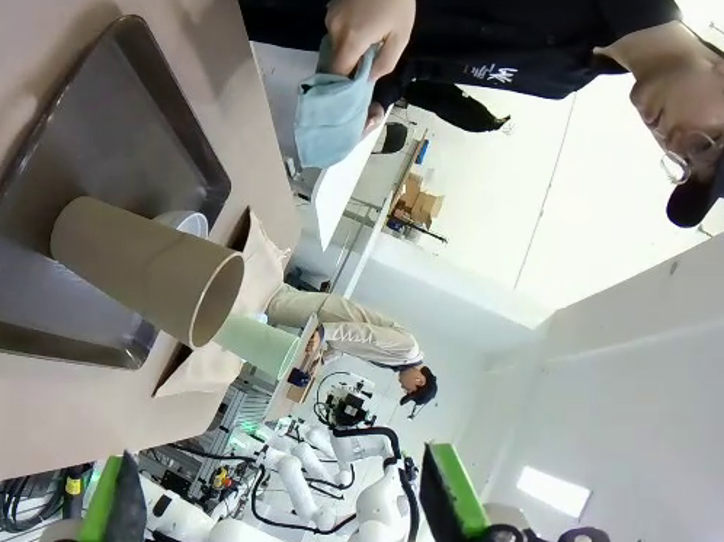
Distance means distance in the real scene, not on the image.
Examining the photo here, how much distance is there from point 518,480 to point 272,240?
10.781ft

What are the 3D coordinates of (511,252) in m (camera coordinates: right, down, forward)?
(1.396, -0.184, 4.811)

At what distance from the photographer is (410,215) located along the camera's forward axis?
15.118 feet

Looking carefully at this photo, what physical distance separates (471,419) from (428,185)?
2388 millimetres

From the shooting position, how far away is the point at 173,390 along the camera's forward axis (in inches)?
34.83

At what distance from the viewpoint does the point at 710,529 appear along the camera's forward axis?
1498 millimetres

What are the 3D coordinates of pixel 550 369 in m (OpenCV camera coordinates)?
(1.507, 0.768, 3.975)

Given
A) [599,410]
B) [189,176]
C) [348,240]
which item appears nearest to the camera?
[189,176]

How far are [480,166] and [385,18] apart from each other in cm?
474.1

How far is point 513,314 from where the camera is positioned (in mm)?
4367

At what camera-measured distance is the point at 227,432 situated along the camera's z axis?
2.517 meters

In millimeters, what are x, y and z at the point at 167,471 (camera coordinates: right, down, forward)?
(-1005, 1045, 2484)

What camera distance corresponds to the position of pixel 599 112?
4.905 metres

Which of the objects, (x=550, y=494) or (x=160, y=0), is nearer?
(x=160, y=0)

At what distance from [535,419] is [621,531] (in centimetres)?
176.0

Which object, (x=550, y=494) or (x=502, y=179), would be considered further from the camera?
(x=502, y=179)

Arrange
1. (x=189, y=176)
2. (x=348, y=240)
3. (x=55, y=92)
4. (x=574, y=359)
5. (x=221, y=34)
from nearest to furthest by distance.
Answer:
(x=55, y=92) → (x=221, y=34) → (x=189, y=176) → (x=574, y=359) → (x=348, y=240)

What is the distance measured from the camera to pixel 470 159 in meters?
5.031

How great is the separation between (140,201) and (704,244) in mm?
2678

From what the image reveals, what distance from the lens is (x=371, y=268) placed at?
447.5 centimetres

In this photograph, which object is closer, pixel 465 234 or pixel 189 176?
pixel 189 176

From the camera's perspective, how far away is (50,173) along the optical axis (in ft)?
1.221

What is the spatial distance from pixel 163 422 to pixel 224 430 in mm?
1714
